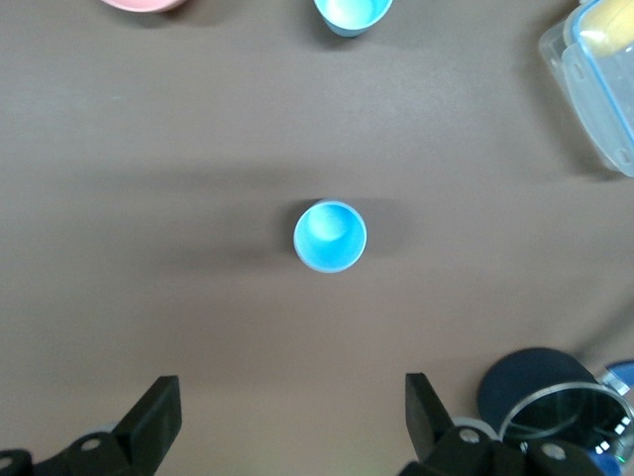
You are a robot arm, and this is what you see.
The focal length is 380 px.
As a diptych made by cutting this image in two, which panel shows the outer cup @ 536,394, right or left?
right
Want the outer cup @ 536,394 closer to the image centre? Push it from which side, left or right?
right
